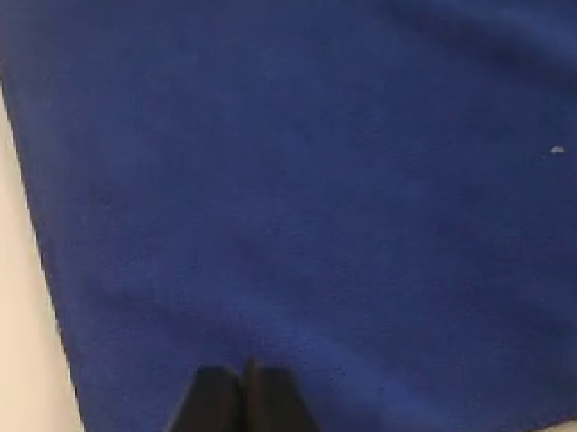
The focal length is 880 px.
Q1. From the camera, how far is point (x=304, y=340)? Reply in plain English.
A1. I'd estimate 32.6 cm.

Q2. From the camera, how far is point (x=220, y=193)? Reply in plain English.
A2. I'd estimate 33.2 cm.

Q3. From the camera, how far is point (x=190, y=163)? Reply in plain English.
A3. I'd estimate 33.3 cm.

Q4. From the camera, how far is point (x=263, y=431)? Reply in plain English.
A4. I'd estimate 9.6 cm.

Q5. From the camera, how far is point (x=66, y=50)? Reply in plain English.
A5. I'd estimate 33.3 cm.

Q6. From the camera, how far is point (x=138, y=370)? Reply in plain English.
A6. I'd estimate 31.5 cm.

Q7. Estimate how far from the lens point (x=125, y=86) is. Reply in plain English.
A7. Depth: 33.4 cm.

